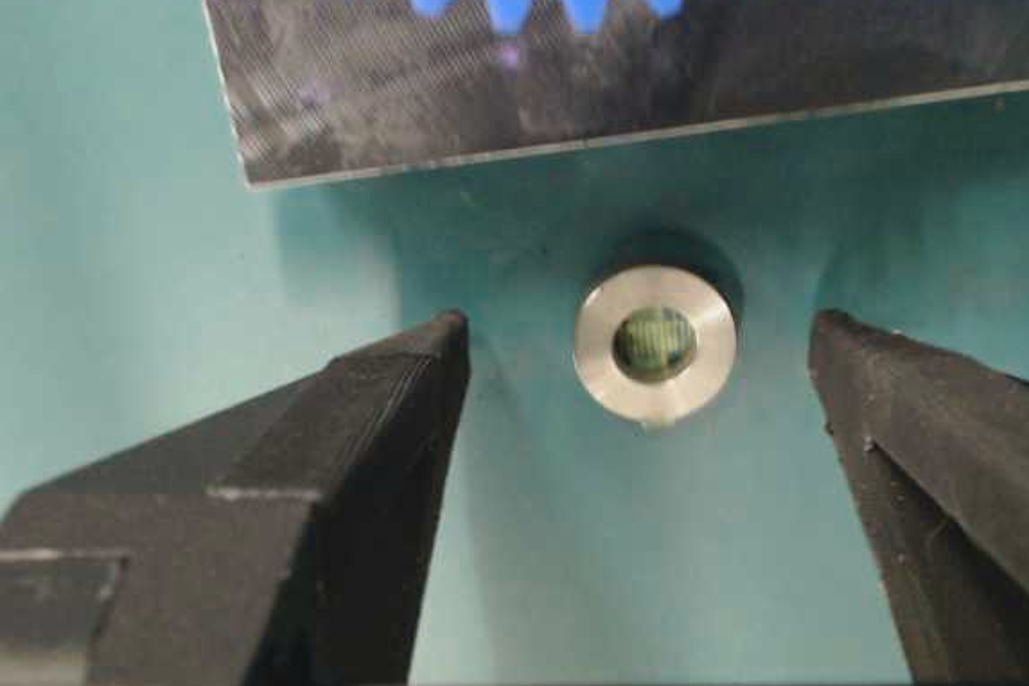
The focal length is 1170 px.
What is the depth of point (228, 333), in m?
0.170
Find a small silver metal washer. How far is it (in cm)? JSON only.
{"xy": [654, 345], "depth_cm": 16.9}
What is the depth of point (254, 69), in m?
0.136
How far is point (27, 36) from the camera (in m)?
0.155
